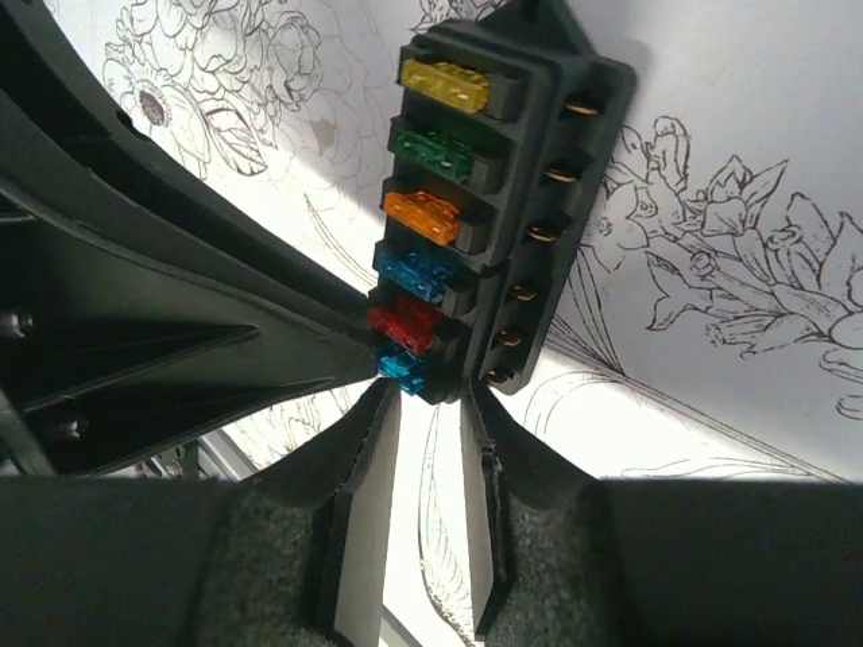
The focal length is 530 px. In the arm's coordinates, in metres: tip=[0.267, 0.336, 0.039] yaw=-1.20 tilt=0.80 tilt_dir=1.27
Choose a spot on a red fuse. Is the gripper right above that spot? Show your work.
Red fuse: pixel (409, 322)
Spot straight below the gripper: (415, 390)
Gap right in the picture ≈ -0.001 m
Gap up in the picture ≈ 0.020 m
Picture right, in the arm's axes = (cos(yaw), sin(yaw)) = (cos(-1.20), sin(-1.20)) = (0.362, -0.932)
Picture up, in the arm's axes = (-sin(yaw), cos(yaw)) = (0.932, 0.362)
Move = gap right × picture right + gap up × picture up = -0.001 × (0.362, -0.932) + 0.020 × (0.932, 0.362) = (0.018, 0.008) m
Target = tip + move = (0.267, 0.336) + (0.018, 0.008) = (0.285, 0.344) m
Length of the move = √(0.018² + 0.008²) = 0.01970 m
Lined up (within 0.02 m)? 0.01970 < 0.02, so yes
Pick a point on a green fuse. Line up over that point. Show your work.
Green fuse: pixel (436, 151)
Spot straight below the gripper: (415, 390)
Gap right in the picture ≈ 0.009 m
Gap up in the picture ≈ 0.064 m
Picture right, in the arm's axes = (cos(yaw), sin(yaw)) = (cos(-1.20), sin(-1.20)) = (0.362, -0.932)
Picture up, in the arm's axes = (-sin(yaw), cos(yaw)) = (0.932, 0.362)
Move = gap right × picture right + gap up × picture up = 0.009 × (0.362, -0.932) + 0.064 × (0.932, 0.362) = (0.063, 0.015) m
Target = tip + move = (0.267, 0.336) + (0.063, 0.015) = (0.330, 0.351) m
Length of the move = √(0.063² + 0.015²) = 0.065 m
Lined up to begin with (within 0.02 m)? 0.065 ≥ 0.02, so no
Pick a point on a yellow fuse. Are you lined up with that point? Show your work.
Yellow fuse: pixel (451, 84)
Spot straight below the gripper: (415, 390)
Gap right in the picture ≈ 0.013 m
Gap up in the picture ≈ 0.078 m
Picture right, in the arm's axes = (cos(yaw), sin(yaw)) = (cos(-1.20), sin(-1.20)) = (0.362, -0.932)
Picture up, in the arm's axes = (-sin(yaw), cos(yaw)) = (0.932, 0.362)
Move = gap right × picture right + gap up × picture up = 0.013 × (0.362, -0.932) + 0.078 × (0.932, 0.362) = (0.077, 0.016) m
Target = tip + move = (0.267, 0.336) + (0.077, 0.016) = (0.344, 0.352) m
Length of the move = √(0.077² + 0.016²) = 0.079 m
Lined up (within 0.02 m)? 0.079 ≥ 0.02, so no
